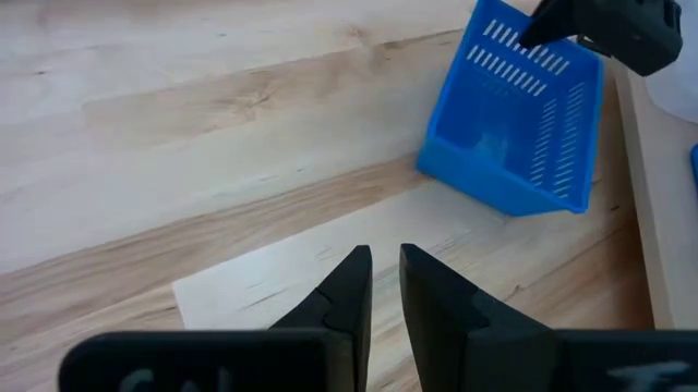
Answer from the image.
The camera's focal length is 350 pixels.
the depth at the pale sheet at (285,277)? Around 215 mm.
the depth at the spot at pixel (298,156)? Around 247 mm.
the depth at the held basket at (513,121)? Around 313 mm.
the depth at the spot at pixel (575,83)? Around 285 mm.
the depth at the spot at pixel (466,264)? Around 250 mm.
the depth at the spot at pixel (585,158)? Around 235 mm.
